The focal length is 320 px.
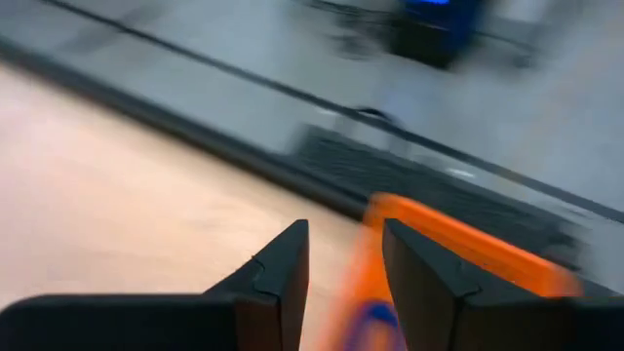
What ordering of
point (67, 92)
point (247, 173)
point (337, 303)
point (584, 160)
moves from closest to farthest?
point (337, 303) < point (247, 173) < point (67, 92) < point (584, 160)

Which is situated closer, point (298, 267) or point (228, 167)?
point (298, 267)

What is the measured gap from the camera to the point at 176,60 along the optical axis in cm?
181.4

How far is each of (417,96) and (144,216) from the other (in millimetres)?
1900

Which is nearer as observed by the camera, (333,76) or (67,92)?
(67,92)

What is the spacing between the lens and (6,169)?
254 millimetres

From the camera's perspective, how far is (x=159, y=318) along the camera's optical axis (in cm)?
3.5

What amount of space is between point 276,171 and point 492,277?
0.217 meters

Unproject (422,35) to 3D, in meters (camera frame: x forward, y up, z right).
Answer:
(2.012, 0.908, 0.700)

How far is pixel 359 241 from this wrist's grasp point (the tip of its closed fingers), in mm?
146

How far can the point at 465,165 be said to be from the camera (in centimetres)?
158.7

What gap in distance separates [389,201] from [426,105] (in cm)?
180.8

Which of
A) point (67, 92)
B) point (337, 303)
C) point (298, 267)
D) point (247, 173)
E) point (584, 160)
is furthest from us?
point (584, 160)

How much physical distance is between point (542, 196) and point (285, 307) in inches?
72.10

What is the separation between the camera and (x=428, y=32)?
1983 millimetres

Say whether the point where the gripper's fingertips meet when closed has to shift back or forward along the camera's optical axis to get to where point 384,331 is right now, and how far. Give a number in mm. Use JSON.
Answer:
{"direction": "forward", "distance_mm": 91}

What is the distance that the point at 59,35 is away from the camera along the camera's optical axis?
1.772 metres

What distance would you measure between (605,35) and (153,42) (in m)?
3.663

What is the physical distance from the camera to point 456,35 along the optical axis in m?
1.941

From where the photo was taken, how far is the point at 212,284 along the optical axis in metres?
0.217

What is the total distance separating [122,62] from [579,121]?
8.974 feet

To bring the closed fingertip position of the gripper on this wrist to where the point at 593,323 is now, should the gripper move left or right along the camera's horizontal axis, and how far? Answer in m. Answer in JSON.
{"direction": "right", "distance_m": 0.020}

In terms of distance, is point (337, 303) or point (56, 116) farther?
point (56, 116)

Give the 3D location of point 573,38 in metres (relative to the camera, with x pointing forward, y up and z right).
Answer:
(2.662, 1.181, 2.217)

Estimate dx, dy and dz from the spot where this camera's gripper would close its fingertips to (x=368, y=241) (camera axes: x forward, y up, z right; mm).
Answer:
(91, -22, 24)

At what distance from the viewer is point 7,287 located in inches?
7.93

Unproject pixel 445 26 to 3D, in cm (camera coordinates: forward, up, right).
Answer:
(193.6, 92.9, 81.4)
